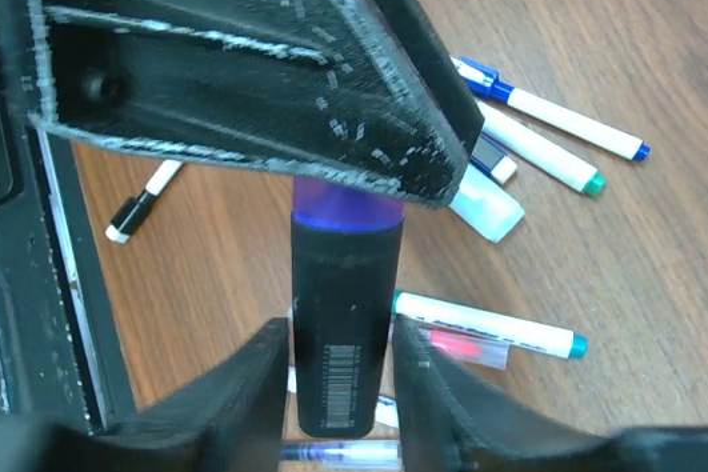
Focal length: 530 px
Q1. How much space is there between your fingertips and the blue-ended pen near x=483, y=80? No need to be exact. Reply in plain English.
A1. The straight-line distance between the gripper tips and the blue-ended pen near x=483, y=80 is 18 centimetres.

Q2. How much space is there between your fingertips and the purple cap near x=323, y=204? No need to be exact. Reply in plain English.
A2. The straight-line distance between the gripper tips and the purple cap near x=323, y=204 is 5 centimetres.

